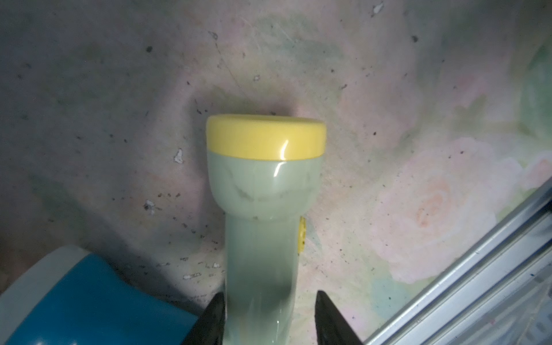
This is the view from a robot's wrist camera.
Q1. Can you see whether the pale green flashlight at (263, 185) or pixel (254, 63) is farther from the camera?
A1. pixel (254, 63)

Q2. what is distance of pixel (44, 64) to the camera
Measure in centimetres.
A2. 8.1cm

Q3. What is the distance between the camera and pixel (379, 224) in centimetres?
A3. 12.2cm

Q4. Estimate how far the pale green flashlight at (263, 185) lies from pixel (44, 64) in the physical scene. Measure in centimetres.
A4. 10.6cm

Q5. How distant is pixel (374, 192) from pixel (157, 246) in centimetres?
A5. 13.0cm

